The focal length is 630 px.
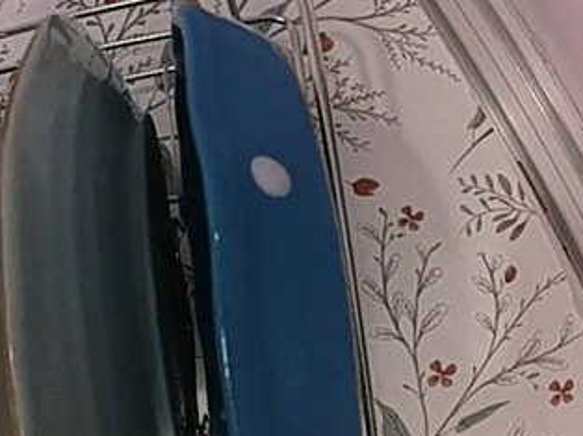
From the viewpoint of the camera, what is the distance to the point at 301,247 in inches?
4.36

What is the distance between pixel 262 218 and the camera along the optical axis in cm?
10.7

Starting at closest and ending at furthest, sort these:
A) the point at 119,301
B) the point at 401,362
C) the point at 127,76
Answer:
the point at 119,301 < the point at 401,362 < the point at 127,76

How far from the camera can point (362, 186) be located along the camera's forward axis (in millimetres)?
300

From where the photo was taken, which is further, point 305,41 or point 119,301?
point 305,41

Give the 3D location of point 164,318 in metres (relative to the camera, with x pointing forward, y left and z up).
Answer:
(0.130, 0.027, -0.021)

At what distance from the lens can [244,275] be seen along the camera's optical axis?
0.10 meters

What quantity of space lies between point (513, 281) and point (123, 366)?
225mm

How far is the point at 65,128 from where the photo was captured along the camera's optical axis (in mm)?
119

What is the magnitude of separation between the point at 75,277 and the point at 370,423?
21.5 centimetres

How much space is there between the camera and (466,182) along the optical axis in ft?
0.97

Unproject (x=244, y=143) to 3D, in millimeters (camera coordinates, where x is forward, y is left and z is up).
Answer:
(113, 8, 13)

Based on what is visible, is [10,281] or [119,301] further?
[119,301]

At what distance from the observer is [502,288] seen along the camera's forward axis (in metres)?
0.29

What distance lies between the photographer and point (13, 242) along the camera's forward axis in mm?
98

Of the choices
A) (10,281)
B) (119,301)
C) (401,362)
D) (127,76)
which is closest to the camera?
(10,281)

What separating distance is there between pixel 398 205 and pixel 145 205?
18.2 cm

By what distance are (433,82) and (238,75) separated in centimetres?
19.8

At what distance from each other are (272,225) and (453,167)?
0.682 feet

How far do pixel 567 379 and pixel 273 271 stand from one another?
0.24 m

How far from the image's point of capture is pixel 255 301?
0.338 feet

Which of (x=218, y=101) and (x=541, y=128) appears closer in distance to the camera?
(x=218, y=101)

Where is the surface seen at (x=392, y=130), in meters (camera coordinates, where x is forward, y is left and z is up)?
(0.301, -0.049, 0.042)
